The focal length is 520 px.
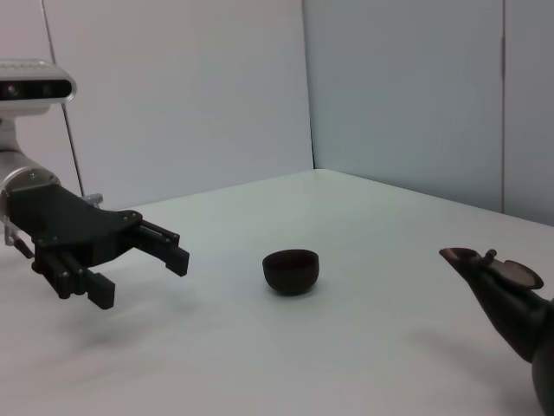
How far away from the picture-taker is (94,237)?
381mm

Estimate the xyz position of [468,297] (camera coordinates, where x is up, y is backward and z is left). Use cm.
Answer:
(-7.2, -42.9, -15.1)

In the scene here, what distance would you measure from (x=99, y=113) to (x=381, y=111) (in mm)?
411

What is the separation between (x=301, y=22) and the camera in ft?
2.886

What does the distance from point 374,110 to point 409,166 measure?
10.5 centimetres

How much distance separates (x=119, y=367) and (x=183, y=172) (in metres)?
0.493

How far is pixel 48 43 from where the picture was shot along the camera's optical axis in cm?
70.2

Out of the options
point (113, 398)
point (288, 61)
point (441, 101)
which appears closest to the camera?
point (113, 398)

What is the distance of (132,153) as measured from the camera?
31.00 inches

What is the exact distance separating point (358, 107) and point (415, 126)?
116 millimetres

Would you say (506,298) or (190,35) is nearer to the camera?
(506,298)

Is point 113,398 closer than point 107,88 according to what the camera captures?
Yes

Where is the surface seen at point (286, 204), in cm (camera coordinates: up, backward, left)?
(0.6, -74.3, -0.6)

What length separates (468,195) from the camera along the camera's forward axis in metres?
0.698

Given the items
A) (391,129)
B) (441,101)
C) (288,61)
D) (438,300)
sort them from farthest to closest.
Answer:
(288,61)
(391,129)
(441,101)
(438,300)

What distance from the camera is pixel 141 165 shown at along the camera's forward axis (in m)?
0.798

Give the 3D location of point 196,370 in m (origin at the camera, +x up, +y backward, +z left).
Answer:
(-0.110, -0.361, 0.059)

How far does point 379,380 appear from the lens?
332mm

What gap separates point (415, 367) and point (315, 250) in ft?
0.762

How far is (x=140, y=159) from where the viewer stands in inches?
31.31

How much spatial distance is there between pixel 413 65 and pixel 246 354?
499 mm

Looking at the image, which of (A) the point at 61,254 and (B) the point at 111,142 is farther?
(B) the point at 111,142

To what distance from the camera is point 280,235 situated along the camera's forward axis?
0.616 m
